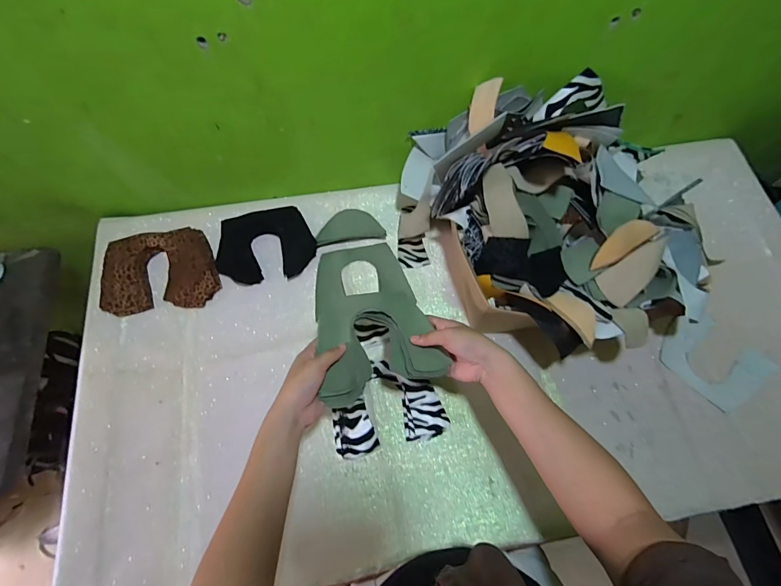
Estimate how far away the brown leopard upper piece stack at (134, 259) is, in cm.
63.5
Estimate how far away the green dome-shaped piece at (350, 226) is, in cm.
67.4
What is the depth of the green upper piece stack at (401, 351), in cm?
51.7
